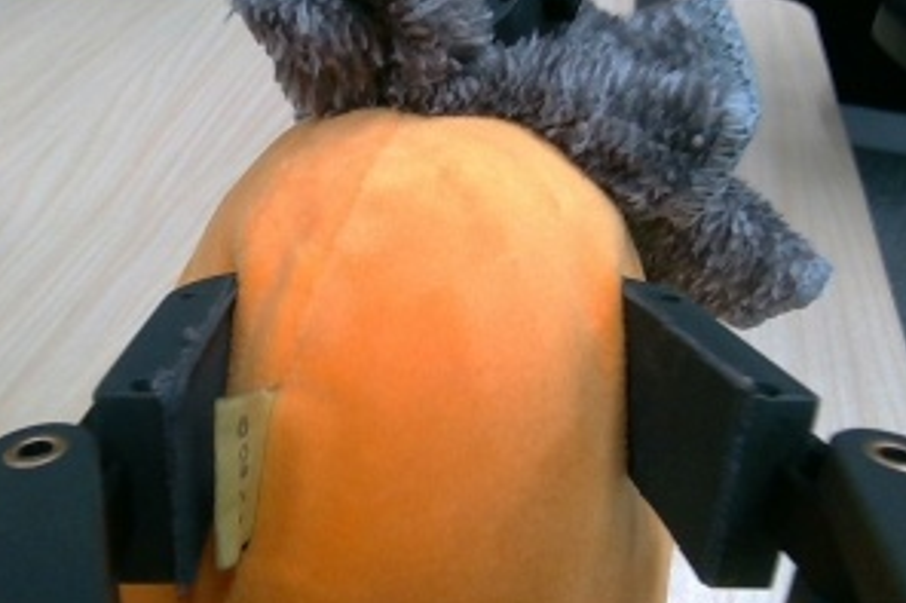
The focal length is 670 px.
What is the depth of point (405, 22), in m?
0.112
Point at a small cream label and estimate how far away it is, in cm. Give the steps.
Position in the image: (240, 475)
Endpoints: (244, 396), (244, 546)
Apparent span = 546 − 396 = 150 px
Real span ≈ 1.6 cm
Distance = focal length × real span / apparent span = 670 × 1.6 / 150 = 7.1 cm
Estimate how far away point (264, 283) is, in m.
0.084
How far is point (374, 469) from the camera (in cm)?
7.0
